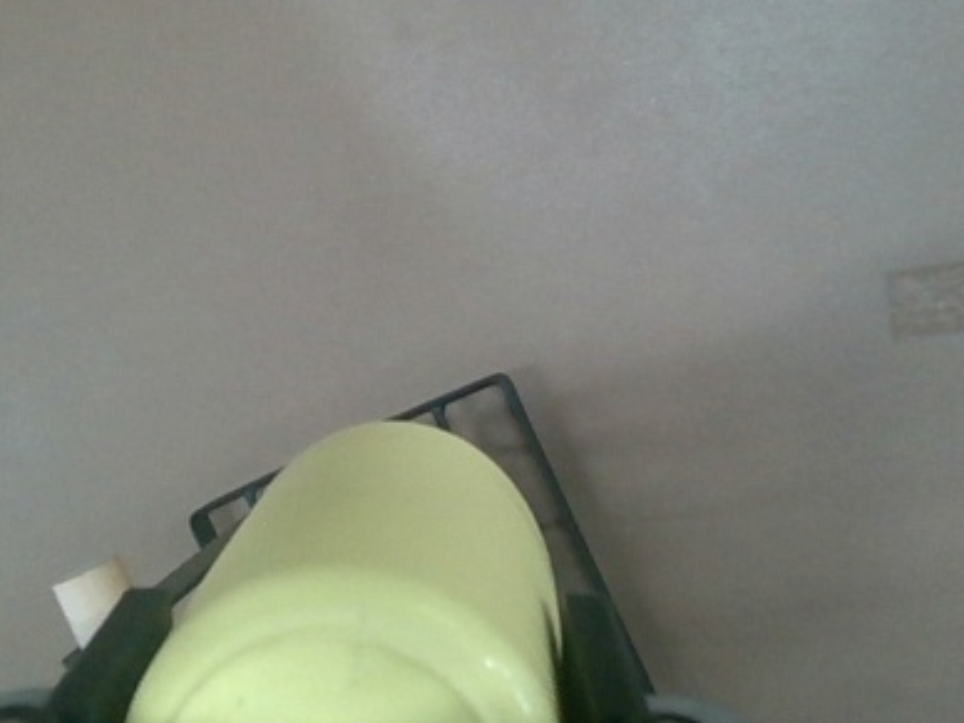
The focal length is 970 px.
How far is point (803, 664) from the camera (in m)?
0.329
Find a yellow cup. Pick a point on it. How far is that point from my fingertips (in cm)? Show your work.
Where the fingertips would meet: at (372, 637), depth ≈ 16.4 cm
Yellow cup: at (344, 711), depth ≈ 12.1 cm
Ahead = object depth − fingertip depth = 12.1 − 16.4 = -4.3 cm
Right of the fingertips ≈ -0.1 cm
Down from the fingertips ≈ -0.6 cm
Total distance = √(ahead² + right² + down²) = √((-4.3)² + (-0.1)² + (-0.6)²) = 4.3 cm
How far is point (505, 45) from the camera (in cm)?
33.6
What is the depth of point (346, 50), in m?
0.347
